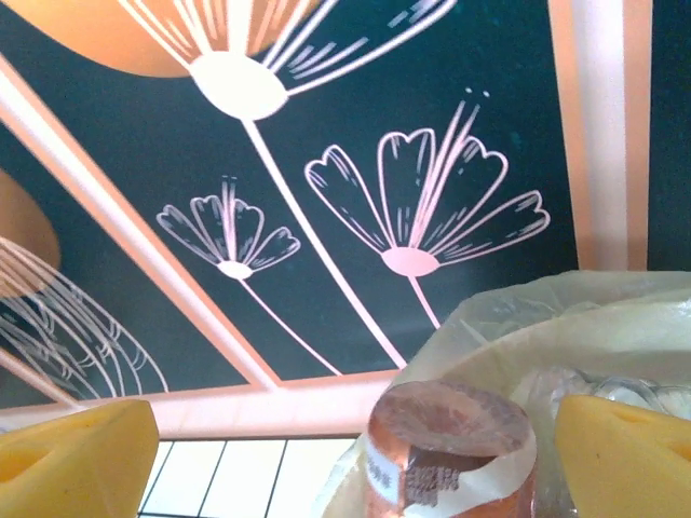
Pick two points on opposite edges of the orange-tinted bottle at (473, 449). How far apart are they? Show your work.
Actual span: about 5.4 cm
Edges: (367, 449), (536, 449)
Apparent span = 536 - 367 = 169 px
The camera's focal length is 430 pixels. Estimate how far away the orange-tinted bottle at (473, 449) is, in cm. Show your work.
Distance = focal length * actual span / apparent span = 430 * 5.4 / 169 = 13.7 cm
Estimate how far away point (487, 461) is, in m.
0.128
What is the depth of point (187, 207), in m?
0.328
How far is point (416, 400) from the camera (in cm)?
15.7
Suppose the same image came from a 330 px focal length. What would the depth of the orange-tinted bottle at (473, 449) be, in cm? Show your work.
Distance = focal length * actual span / apparent span = 330 * 5.4 / 169 = 10.5 cm
